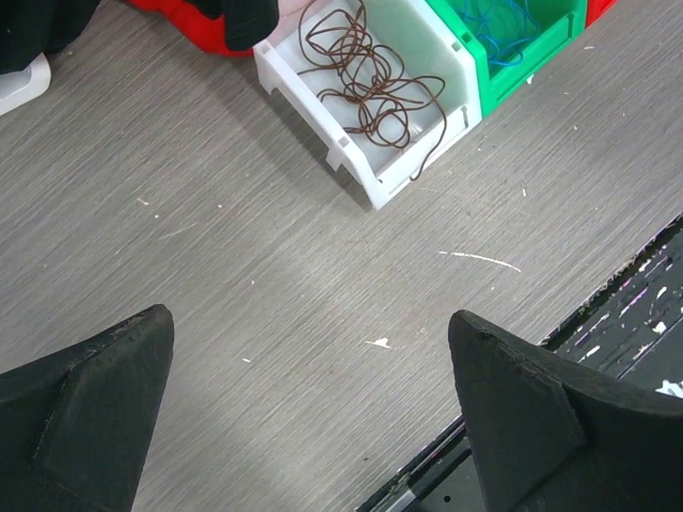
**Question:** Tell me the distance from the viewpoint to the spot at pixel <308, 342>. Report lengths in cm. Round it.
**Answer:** 41 centimetres

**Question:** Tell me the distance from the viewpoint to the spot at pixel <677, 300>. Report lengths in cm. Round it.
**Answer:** 45 centimetres

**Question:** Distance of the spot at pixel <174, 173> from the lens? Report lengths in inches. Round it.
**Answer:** 16 inches

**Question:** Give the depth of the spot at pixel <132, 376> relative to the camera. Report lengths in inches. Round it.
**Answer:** 4 inches

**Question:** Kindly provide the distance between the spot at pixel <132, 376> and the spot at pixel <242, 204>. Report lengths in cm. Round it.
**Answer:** 30 centimetres

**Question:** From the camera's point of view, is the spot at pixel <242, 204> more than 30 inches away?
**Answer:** no

